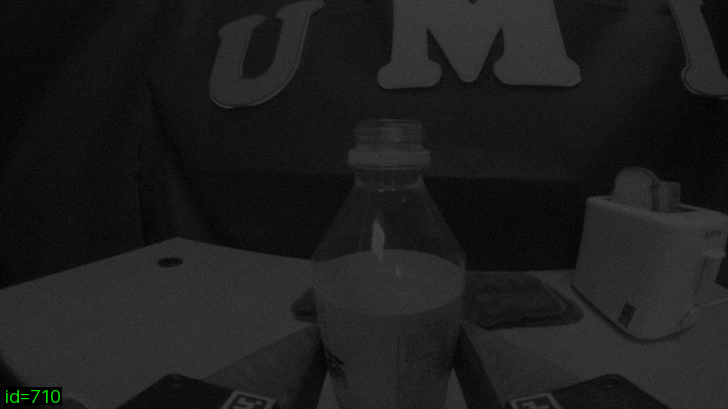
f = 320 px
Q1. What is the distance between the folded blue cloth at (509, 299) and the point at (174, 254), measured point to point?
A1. 0.667 m

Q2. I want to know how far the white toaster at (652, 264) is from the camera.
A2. 0.205 m

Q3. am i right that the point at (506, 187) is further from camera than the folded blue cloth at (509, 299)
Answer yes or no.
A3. yes

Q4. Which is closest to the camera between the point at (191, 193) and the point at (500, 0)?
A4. the point at (500, 0)

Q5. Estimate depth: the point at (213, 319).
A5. 0.349 m

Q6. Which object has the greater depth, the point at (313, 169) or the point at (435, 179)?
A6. the point at (313, 169)

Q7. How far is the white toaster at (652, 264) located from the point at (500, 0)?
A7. 0.544 m

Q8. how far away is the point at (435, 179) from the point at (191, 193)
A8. 0.657 m

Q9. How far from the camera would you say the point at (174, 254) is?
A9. 0.597 m

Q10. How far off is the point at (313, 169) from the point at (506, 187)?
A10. 0.358 m

